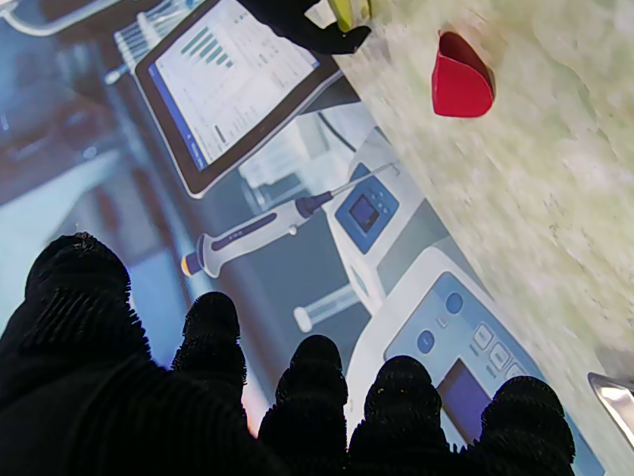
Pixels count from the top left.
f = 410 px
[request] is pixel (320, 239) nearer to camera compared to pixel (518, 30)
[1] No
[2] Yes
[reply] 1
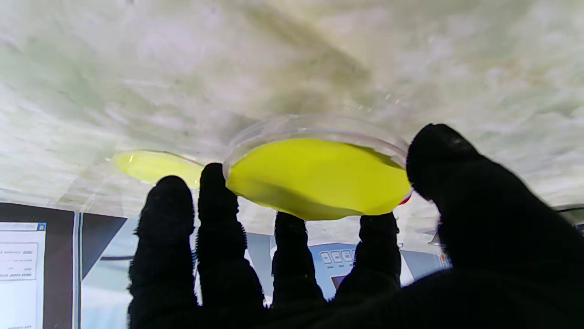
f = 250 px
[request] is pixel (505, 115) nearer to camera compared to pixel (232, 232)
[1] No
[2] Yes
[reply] 1
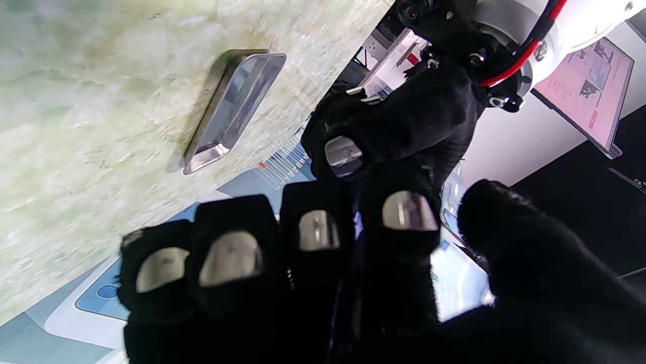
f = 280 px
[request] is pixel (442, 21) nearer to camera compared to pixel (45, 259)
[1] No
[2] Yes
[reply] 2
